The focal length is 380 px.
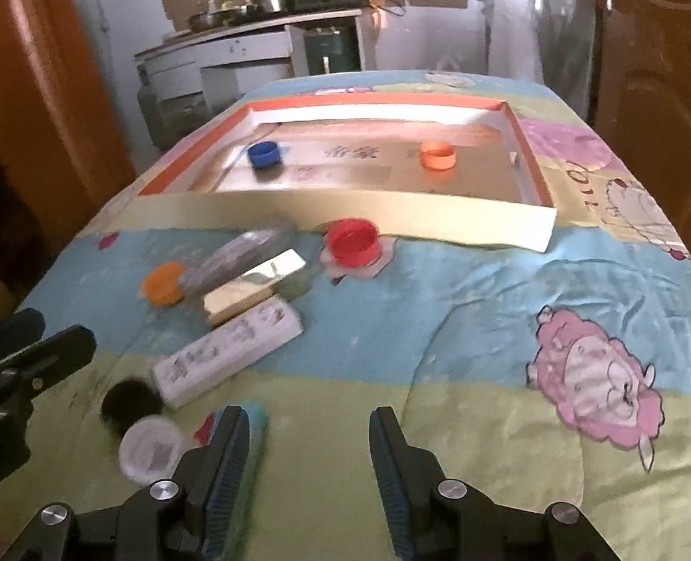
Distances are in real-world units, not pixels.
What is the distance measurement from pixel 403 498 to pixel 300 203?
194 millimetres

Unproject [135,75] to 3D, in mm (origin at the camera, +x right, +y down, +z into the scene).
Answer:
(-1436, -1513, 2134)

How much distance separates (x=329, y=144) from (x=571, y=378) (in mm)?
283

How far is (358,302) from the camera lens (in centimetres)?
20.0

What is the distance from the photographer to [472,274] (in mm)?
206

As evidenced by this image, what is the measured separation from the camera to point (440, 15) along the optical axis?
5.427 ft

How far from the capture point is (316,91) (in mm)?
551

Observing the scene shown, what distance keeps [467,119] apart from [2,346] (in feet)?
1.436

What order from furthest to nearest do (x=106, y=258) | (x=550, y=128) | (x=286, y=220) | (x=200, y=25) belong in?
(x=200, y=25), (x=550, y=128), (x=106, y=258), (x=286, y=220)

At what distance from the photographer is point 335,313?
0.642 feet

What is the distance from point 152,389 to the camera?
16.0cm

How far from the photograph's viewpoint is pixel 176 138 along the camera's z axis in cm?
200.6

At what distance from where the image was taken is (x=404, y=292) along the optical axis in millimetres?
201

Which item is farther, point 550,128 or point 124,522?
point 550,128

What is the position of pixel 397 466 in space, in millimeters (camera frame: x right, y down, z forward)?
(14, 45, 85)

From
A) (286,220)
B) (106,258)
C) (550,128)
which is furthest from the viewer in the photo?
(550,128)

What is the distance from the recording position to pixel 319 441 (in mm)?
144

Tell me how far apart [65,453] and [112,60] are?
2994mm

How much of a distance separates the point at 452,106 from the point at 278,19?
4.861 ft

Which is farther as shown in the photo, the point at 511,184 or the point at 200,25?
the point at 200,25

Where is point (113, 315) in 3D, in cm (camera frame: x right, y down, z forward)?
(-14.8, 2.0, 21.2)

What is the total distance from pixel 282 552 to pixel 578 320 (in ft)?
0.588

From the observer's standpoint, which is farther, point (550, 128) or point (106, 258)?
point (550, 128)
